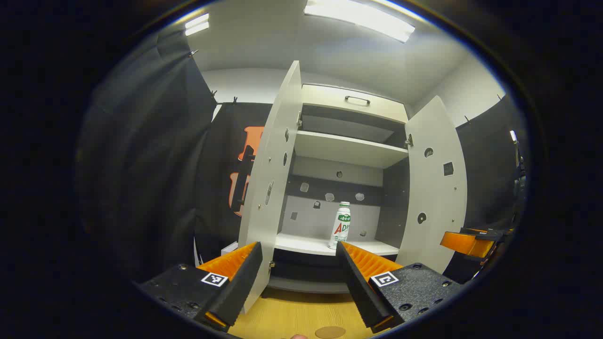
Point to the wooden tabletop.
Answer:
[291,310]

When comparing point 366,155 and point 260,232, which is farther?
point 366,155

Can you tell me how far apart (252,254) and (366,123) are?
0.706 m

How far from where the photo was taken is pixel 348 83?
6.170ft

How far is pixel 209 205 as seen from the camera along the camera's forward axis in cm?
86.0

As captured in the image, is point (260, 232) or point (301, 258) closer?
point (260, 232)

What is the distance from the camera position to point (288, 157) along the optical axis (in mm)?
447

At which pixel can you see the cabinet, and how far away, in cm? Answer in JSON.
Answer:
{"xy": [344, 151], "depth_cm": 62.4}

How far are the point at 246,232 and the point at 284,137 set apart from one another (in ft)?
0.861

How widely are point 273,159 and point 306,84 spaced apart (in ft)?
1.881

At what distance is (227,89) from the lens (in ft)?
5.780

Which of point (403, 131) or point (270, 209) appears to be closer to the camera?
point (270, 209)

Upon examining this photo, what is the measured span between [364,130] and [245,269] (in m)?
0.779

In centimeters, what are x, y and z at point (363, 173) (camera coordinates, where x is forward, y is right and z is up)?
(74.2, 33.2, -0.7)

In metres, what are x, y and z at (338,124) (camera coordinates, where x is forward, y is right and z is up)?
(0.687, 0.187, 0.265)

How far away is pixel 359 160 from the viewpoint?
695mm

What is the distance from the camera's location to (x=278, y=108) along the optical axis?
0.270m

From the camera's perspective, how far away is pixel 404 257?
344 millimetres

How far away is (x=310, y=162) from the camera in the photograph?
0.766 m
